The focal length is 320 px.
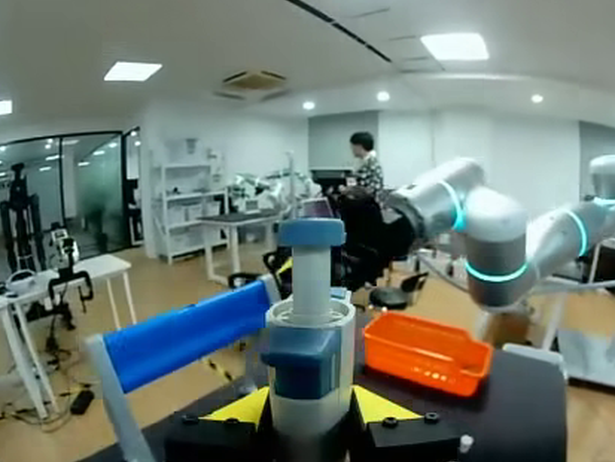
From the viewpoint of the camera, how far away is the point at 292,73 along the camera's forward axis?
3858 millimetres

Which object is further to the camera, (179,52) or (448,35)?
(179,52)

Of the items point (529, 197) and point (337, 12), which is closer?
point (337, 12)

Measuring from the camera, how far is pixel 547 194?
3.994 metres

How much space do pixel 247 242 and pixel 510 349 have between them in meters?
4.859

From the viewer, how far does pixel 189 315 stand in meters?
0.371

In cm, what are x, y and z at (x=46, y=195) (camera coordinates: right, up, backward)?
(-432.8, 76.0, -394.4)

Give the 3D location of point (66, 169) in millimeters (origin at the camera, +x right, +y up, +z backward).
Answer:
(-4087, 1212, -4187)

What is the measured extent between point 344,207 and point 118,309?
3.091 m

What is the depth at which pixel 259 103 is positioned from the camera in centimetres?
492.8

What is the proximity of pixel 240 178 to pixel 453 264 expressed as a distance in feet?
8.701

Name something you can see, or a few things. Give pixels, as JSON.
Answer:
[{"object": "barrel", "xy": [306, 345]}]

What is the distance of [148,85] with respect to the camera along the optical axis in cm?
359.1

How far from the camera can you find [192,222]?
4.482 metres

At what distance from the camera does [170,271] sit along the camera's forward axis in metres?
3.949

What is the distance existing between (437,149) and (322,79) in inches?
92.51

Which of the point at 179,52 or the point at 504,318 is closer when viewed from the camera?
the point at 504,318

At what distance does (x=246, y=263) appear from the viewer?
4349 millimetres
